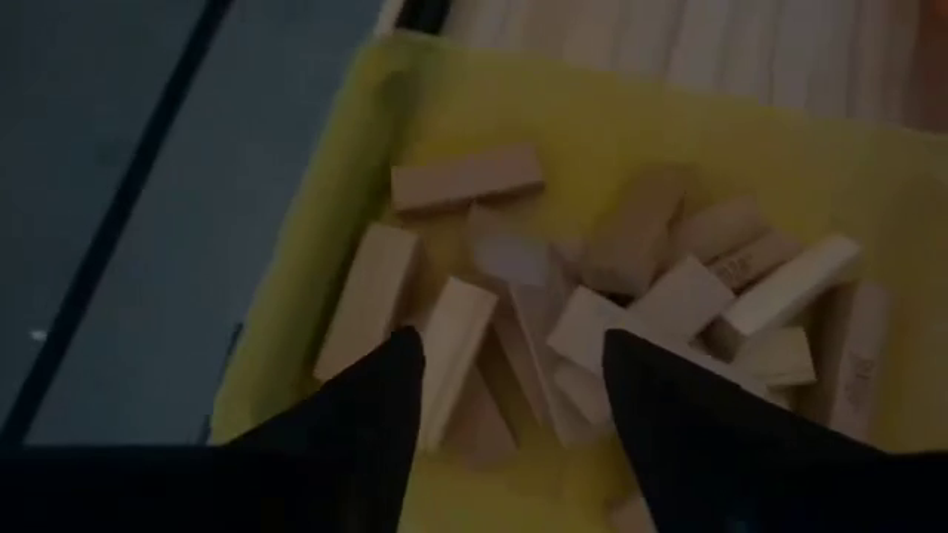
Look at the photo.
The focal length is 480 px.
### does the gripper's pointing line pass within 0.02 m of the tan wooden blocks at pixel [593, 319]
(1) No (2) Yes
(1) No

### Should you shift left or right to be lined up with the yellow tray at pixel [319, 282]?
(1) left (2) right
(1) left

### What advance is still needed to bring the fingertips level with the tan wooden blocks at pixel [593, 319]?
(1) 0.180 m (2) 0.103 m (3) 0.034 m (4) 0.059 m
(4) 0.059 m

